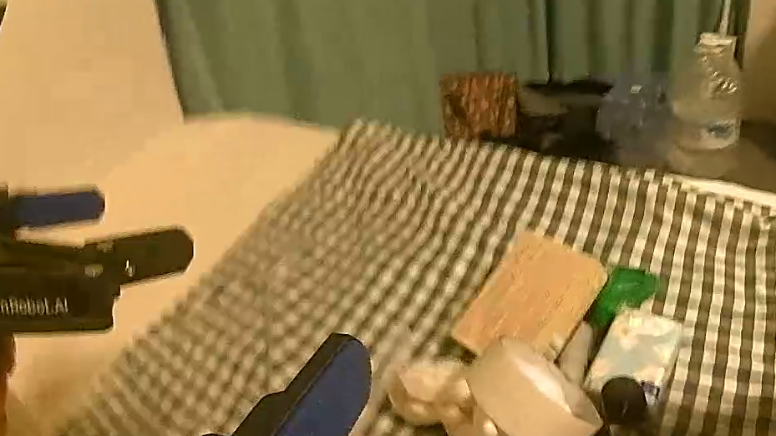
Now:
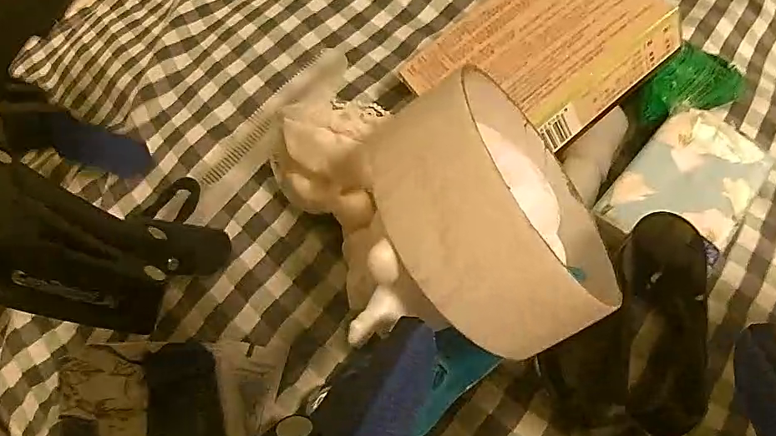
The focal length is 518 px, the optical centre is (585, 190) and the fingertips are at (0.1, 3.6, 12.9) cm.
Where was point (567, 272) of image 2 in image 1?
[574, 417]
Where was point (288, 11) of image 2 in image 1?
[355, 301]
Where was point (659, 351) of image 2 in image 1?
out of view
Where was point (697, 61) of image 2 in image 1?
[624, 277]
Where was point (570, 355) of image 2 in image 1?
out of view
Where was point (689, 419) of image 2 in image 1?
out of view
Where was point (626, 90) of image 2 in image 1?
[585, 310]
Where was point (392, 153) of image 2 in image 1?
[479, 383]
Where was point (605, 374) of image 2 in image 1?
out of view
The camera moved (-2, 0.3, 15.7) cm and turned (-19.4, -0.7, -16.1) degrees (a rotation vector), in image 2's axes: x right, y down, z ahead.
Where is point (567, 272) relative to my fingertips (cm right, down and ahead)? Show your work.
Same point in image 1: (574, 417)
Lens distortion: too large to triangulate
Depth ≈ 11.0 cm
Right of the camera = (x − centre x) × depth / focal length = (567 − 585) × 11.0 / 518 = -0.4 cm
Down from the camera = (y − centre y) × depth / focal length = (272 − 190) × 11.0 / 518 = 1.7 cm
From the fingertips = (right, down, depth) − fingertips = (-0.4, 1.7, 11.0) − (0.1, 3.6, 12.9) = (-0.5, -1.9, -1.9) cm
Is that point where the fingertips would close? no
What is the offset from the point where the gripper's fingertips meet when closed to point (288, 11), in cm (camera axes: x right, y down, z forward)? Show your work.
Same point in image 1: (355, 301)
Lens distortion: too large to triangulate
Depth ≈ 24.1 cm
Right of the camera ≈ -16.5 cm
Down from the camera ≈ -10.0 cm
From the fingertips = (right, down, depth) − fingertips = (-16.5, -10.0, 24.1) − (0.1, 3.6, 12.9) = (-16.6, -13.6, 11.2) cm
Is that point where the fingertips would close? no
